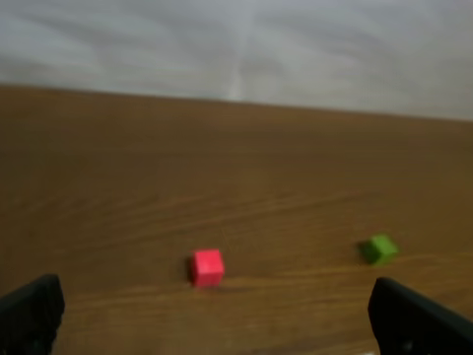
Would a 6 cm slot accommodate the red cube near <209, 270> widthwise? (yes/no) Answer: Yes.
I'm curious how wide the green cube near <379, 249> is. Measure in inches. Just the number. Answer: 1.5
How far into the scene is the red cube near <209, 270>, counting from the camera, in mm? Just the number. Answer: 313
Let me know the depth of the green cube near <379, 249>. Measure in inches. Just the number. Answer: 15.3
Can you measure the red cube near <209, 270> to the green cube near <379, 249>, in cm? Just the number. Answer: 22.1
